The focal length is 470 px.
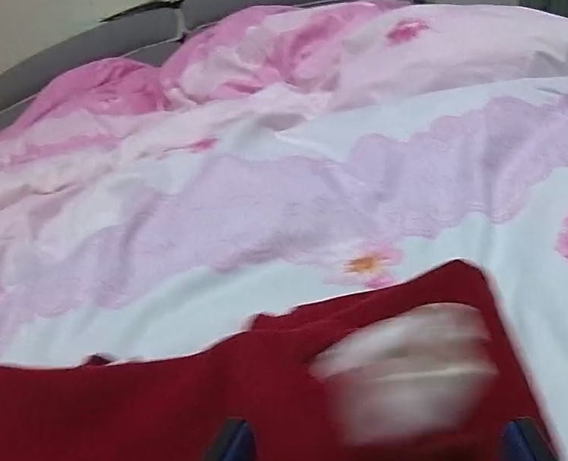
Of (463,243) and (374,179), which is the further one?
(374,179)

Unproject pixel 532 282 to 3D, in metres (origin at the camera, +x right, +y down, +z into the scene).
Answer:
(0.156, 0.029, 0.266)

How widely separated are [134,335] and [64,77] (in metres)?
1.219

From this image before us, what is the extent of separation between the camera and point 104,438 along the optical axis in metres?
0.195

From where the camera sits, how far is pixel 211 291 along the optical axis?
31.1 centimetres

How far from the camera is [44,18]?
1.759m

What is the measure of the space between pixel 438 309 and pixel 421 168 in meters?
0.203

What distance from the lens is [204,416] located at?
19.0cm

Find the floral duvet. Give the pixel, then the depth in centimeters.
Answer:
(308,184), 38.2 centimeters

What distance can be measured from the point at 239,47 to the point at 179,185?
0.587 meters

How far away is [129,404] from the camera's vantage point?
202 millimetres

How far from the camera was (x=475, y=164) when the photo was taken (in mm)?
375

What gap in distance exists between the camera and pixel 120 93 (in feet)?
3.555

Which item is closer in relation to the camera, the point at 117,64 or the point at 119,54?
the point at 117,64

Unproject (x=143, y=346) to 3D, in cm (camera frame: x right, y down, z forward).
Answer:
(-9.0, 7.0, 28.2)

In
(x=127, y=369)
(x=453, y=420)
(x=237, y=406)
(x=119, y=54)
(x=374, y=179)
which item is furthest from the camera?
(x=119, y=54)

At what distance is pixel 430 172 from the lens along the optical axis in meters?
0.382
